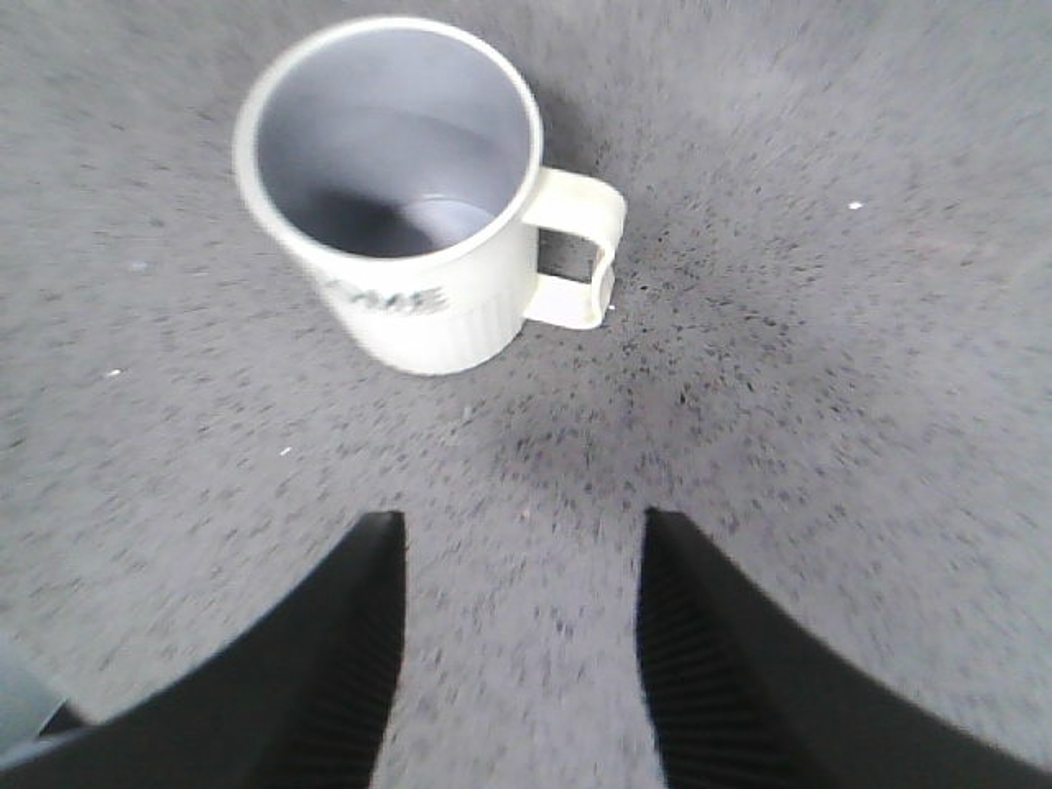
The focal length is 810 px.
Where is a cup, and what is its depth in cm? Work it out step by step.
Location: (388, 138)
Opposite edges: (301, 43), (530, 318)
Apparent size = √((530 − 301)² + (318 − 43)²) = 358 px
True size ≈ 12.0 cm
Distance from the camera = focal length × true size / apparent size = 810 × 12.0 / 358 = 27.2 cm
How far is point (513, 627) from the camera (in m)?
0.282
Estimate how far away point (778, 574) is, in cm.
28.6
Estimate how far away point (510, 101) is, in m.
0.246
